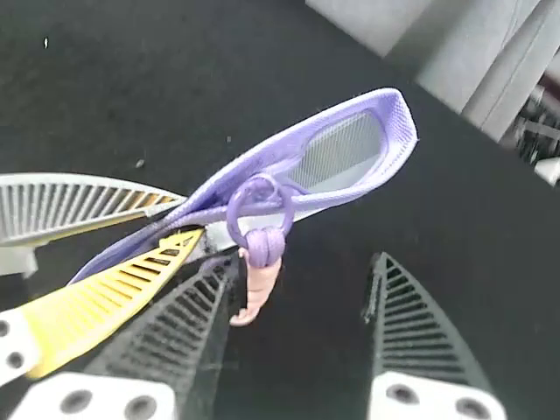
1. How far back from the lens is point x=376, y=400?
Approximately 2.9 in
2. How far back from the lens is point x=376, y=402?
Approximately 2.9 in
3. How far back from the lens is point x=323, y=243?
Approximately 14.6 in
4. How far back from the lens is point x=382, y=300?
Approximately 4.1 in
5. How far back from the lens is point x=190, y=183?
Approximately 14.6 in
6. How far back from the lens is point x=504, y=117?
Approximately 21.7 in
